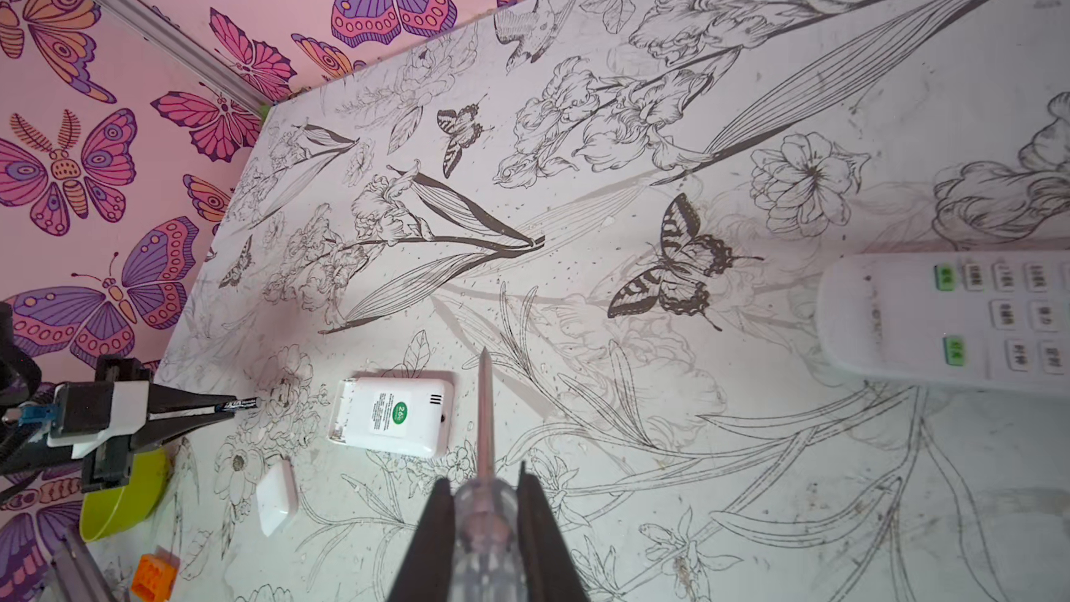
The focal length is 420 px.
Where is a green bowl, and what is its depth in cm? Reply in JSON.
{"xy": [119, 508], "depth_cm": 46.4}
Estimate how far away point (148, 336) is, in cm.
70.5
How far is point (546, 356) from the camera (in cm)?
29.5
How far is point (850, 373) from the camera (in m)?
0.19
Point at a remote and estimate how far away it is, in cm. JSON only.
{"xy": [966, 318], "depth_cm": 17.4}
